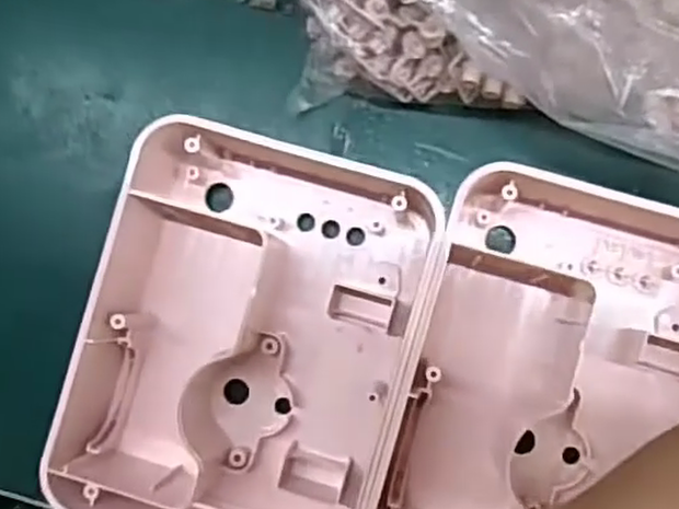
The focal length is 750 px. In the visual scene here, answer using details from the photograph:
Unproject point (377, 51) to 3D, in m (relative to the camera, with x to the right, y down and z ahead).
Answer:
(0.012, -0.066, 0.248)

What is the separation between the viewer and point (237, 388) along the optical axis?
26.2cm

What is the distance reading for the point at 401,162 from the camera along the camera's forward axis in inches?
10.62

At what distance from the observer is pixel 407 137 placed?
0.269 m

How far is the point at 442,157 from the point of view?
10.65 inches

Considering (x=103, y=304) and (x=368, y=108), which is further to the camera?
(x=368, y=108)

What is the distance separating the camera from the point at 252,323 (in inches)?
10.19

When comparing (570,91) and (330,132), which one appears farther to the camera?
(330,132)

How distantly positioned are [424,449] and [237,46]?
15.7cm

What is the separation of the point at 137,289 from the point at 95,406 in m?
0.041

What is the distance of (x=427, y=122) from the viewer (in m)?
0.270

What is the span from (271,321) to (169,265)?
0.135ft

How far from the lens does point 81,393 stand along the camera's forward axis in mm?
239

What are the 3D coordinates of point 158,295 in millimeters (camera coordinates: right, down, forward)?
(-64, 14, 265)

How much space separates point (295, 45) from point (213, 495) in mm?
159

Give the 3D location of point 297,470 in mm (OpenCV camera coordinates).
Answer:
(-15, 74, 257)

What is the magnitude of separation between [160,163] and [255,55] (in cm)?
5.2

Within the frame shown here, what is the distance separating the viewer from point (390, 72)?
0.252 m

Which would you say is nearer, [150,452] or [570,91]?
[570,91]

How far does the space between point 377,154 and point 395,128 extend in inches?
0.45

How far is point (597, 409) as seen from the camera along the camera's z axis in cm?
24.9
